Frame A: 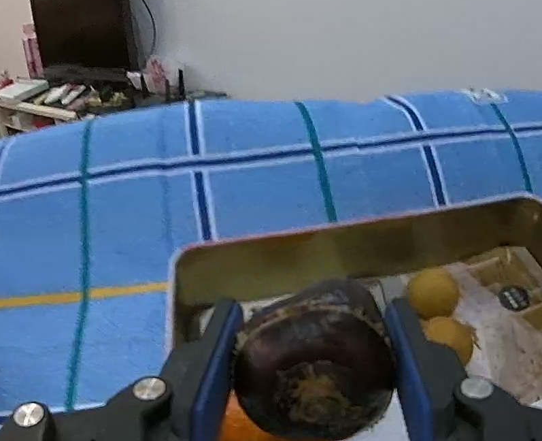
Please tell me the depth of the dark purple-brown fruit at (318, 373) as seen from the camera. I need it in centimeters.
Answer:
9.1cm
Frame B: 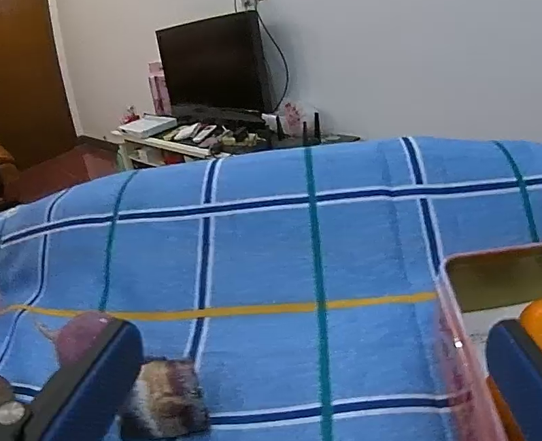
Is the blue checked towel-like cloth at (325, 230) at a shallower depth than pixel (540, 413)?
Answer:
No
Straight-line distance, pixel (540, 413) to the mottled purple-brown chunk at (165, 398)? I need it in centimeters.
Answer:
15.1cm
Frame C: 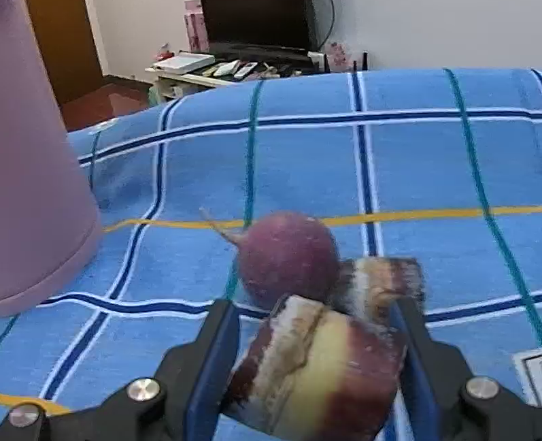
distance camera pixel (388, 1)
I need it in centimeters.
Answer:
136.6cm
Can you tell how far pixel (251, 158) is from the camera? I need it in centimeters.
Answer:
29.5cm
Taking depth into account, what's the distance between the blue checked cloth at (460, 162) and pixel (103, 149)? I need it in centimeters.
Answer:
29.4cm
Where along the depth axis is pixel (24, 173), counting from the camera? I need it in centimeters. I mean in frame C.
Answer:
22.4cm
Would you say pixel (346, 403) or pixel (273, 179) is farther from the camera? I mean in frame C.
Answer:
Pixel (273, 179)
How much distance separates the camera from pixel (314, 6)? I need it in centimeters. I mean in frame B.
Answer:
145.3cm
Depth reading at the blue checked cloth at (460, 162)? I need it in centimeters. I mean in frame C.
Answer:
26.3cm
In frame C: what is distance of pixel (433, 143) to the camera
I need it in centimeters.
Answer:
27.2cm
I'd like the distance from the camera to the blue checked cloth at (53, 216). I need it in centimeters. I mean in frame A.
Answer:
24.7cm
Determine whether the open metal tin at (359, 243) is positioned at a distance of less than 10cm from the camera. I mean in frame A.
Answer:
No
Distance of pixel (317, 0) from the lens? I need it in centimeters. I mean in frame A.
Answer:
115.4cm
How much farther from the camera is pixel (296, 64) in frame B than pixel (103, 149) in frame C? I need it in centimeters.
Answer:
129.2cm
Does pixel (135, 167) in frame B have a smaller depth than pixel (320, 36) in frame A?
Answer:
No
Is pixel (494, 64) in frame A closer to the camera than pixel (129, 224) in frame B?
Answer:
No
